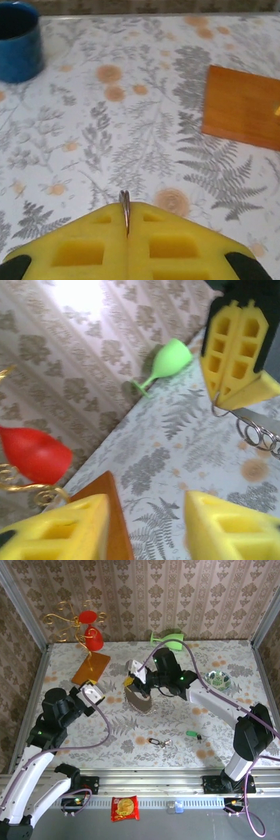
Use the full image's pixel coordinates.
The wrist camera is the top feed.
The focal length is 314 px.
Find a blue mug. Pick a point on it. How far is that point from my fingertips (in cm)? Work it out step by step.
Where the fingertips would meet: at (127, 218), depth ~ 9.3 cm
Blue mug: at (13, 40), depth ~ 39.1 cm
Ahead = object depth - fingertip depth = 39.1 - 9.3 = 29.8 cm
Right of the fingertips ~ -13.9 cm
Down from the fingertips ~ -11.0 cm
Distance = sqrt(ahead**2 + right**2 + down**2) = sqrt(29.8**2 + (-13.9)**2 + (-11.0)**2) = 34.7 cm
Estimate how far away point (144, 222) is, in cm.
7.7
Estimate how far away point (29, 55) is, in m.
0.43
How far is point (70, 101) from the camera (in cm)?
44.0
